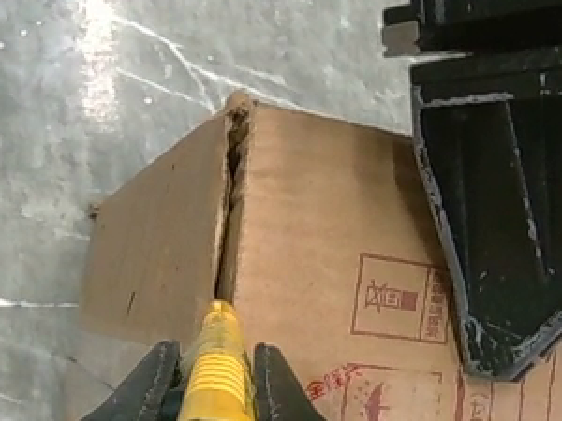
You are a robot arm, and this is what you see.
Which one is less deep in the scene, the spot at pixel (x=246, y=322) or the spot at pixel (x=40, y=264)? In the depth comparison of the spot at pixel (x=246, y=322) and the spot at pixel (x=40, y=264), the closer one is the spot at pixel (x=246, y=322).
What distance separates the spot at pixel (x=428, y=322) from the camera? The z-distance from the camera to the spot at pixel (x=428, y=322) is 20.3 centimeters.
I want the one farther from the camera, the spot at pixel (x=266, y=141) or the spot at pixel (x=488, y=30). Between the spot at pixel (x=266, y=141) and the spot at pixel (x=488, y=30), the more distant from the lens is the spot at pixel (x=266, y=141).
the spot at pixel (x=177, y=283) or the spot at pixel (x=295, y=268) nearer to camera Between the spot at pixel (x=177, y=283) and the spot at pixel (x=295, y=268), the one more in the foreground is the spot at pixel (x=295, y=268).
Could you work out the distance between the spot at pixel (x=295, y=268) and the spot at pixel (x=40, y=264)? A straight line from the spot at pixel (x=295, y=268) to the spot at pixel (x=40, y=264) would be 26.8 centimeters long.
